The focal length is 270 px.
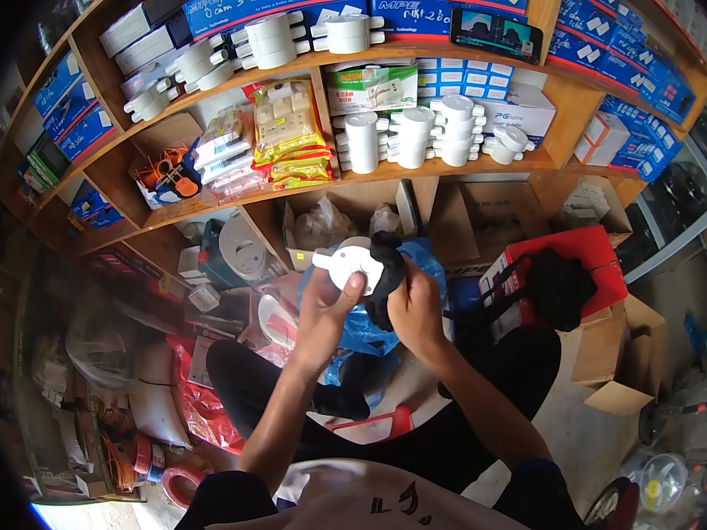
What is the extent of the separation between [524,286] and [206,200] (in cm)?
78.7

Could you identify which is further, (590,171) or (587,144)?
(590,171)

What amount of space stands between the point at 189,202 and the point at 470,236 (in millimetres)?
817

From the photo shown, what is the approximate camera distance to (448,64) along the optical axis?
40.8 centimetres

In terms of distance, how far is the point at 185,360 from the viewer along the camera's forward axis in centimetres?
91.7

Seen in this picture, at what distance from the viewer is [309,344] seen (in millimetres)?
305

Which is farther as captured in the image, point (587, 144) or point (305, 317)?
point (587, 144)

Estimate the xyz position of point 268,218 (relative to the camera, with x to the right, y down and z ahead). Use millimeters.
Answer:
(-283, -153, 867)

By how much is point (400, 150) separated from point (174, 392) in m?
1.307

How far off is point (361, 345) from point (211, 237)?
716 mm

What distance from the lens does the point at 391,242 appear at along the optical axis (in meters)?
0.292

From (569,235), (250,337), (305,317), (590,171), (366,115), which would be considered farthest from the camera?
(250,337)

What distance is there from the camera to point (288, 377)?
0.310 metres

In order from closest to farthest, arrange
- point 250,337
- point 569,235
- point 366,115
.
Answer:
point 366,115 < point 569,235 < point 250,337

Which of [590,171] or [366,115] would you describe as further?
[590,171]

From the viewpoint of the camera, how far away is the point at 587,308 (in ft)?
1.527

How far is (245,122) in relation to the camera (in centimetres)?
49.4

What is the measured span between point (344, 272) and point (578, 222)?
3.418 feet

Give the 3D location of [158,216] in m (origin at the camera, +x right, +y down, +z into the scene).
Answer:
(-0.578, -0.141, 0.639)

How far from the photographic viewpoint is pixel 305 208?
3.107 ft

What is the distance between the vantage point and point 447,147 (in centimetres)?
55.4

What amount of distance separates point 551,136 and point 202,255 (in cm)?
123.0

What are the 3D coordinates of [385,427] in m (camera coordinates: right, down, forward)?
(0.116, 0.649, 0.941)
